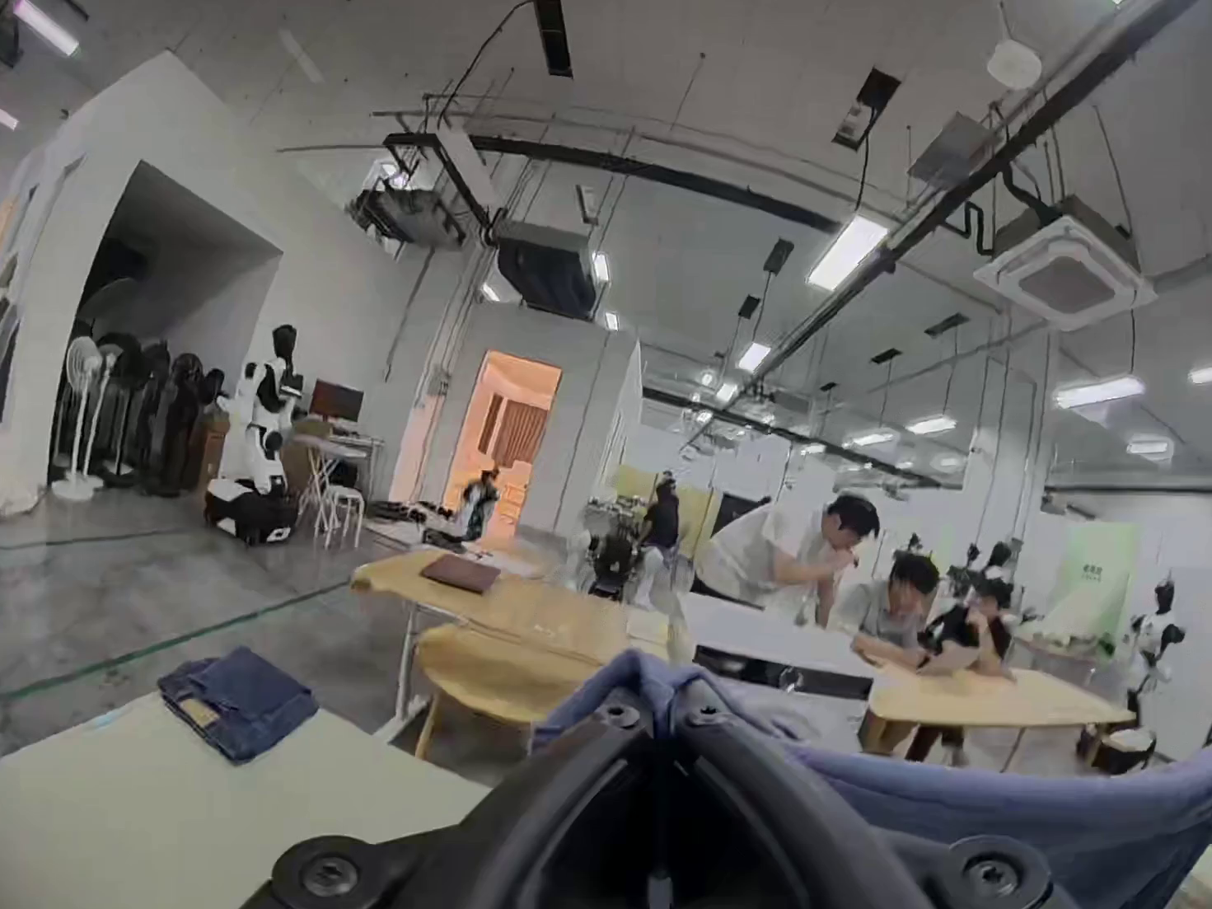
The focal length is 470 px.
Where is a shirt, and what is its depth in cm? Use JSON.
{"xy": [737, 555], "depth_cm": 216.7}
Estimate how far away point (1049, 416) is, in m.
5.465
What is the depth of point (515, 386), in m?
6.349
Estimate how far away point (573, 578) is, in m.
2.620
